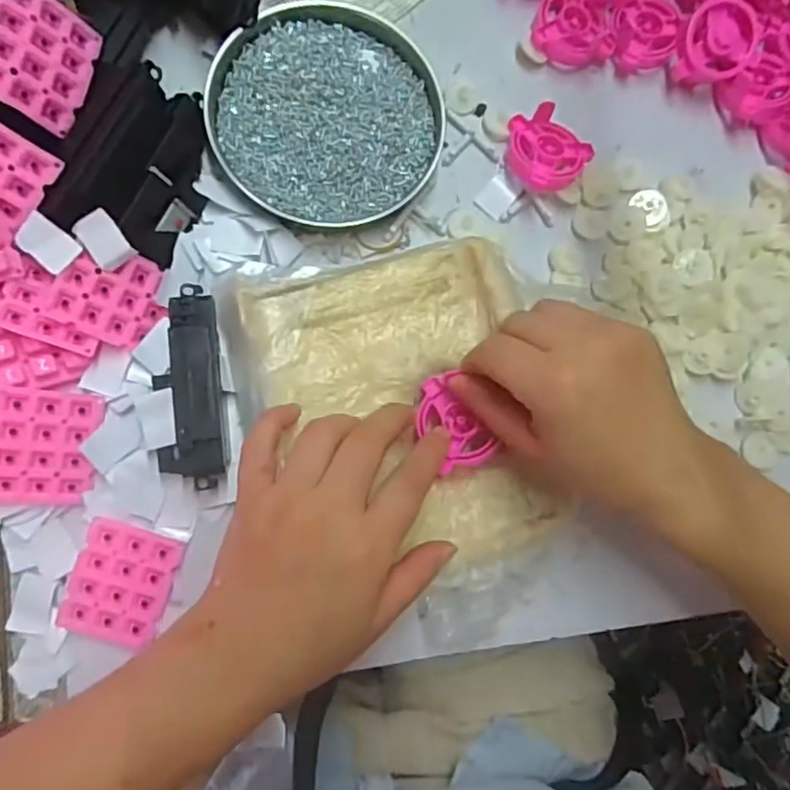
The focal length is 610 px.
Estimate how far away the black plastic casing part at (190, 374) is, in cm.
33.0
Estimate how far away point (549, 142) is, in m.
0.366
